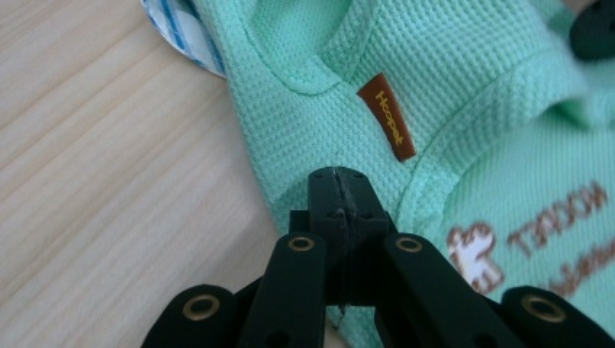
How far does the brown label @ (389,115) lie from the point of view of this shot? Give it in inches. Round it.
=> 4in, roughly.
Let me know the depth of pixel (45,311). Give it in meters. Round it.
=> Depth: 0.10m.
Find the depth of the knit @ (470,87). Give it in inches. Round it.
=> Maybe 4in.
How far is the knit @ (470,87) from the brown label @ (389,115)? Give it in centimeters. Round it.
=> The distance is about 3cm.
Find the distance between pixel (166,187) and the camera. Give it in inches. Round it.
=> Around 5in.
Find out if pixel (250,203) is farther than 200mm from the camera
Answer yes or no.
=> No
